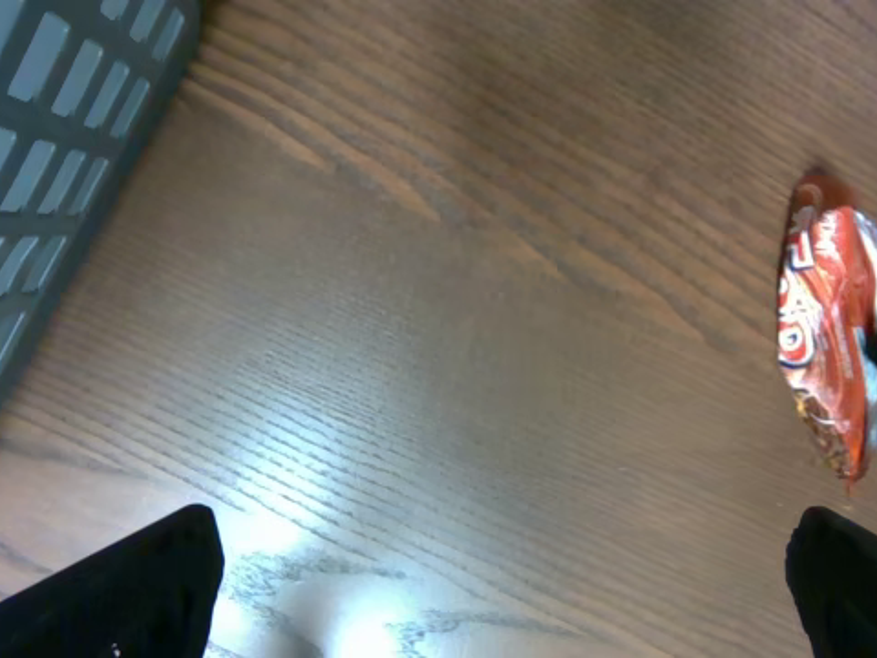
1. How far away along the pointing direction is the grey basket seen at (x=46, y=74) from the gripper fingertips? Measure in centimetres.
Roughly 12.6 centimetres ahead of the tips.
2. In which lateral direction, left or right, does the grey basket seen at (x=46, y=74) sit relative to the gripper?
Pretty sure it's left.
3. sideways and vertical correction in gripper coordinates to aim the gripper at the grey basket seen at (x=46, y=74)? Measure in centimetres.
It's 14.0 centimetres to the left and 6.3 centimetres up.
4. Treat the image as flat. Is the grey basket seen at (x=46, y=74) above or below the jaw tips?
The grey basket seen at (x=46, y=74) appears above the jaw tips in the image.
